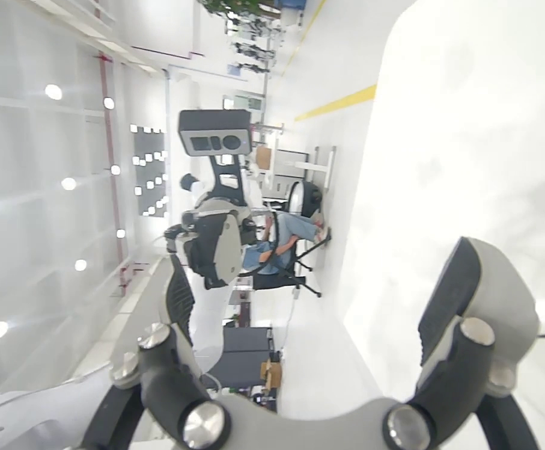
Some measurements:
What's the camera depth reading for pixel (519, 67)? 23 cm
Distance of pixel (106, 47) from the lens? 657 cm
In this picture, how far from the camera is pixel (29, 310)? 510 cm
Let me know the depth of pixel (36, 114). 538 cm
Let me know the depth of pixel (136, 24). 669 cm
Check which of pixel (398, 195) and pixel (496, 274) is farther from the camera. Pixel (398, 195)
